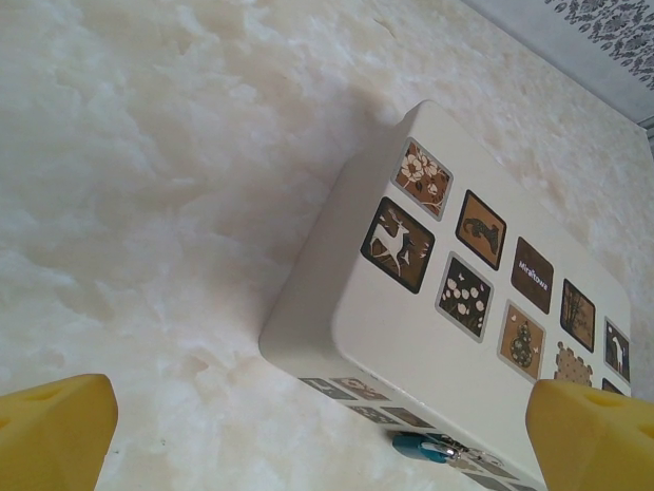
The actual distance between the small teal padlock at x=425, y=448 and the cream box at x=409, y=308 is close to 9.8 centimeters.
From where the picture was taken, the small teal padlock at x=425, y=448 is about 24.4 centimeters away.
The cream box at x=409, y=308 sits 20.5 centimeters from the camera.
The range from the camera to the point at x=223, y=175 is 26.5 centimeters.
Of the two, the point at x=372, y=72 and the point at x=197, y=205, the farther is the point at x=372, y=72.
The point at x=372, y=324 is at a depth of 19.1 centimeters.
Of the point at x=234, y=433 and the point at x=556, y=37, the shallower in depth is the point at x=234, y=433.
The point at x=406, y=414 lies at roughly 21.7 centimeters from the camera.
